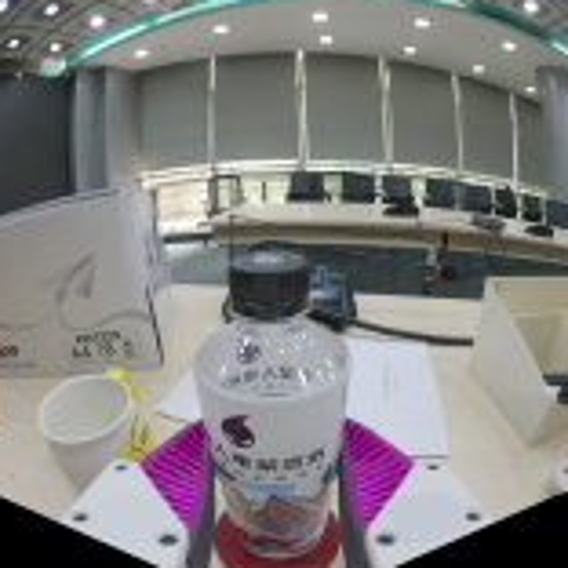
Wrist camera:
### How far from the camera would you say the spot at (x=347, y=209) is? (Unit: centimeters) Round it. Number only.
208

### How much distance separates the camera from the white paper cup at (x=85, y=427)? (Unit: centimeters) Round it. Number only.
21

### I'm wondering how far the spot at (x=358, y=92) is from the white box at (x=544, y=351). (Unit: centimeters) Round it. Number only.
539

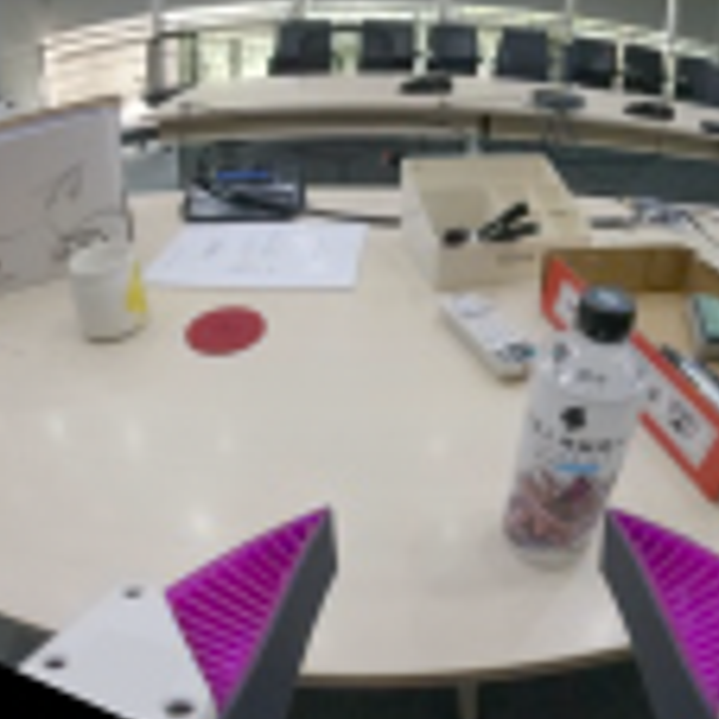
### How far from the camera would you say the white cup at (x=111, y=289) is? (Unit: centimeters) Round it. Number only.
53

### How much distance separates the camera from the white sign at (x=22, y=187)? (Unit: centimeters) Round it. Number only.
59

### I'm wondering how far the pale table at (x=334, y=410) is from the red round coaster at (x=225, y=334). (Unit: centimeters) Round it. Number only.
17

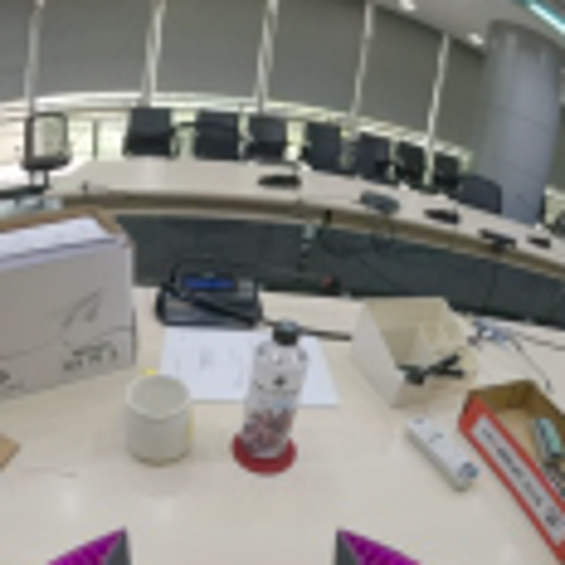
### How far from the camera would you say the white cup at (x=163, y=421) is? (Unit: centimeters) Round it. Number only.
47

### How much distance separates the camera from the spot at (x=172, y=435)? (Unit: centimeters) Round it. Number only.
48

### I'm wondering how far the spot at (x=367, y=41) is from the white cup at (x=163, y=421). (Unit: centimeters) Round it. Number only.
634

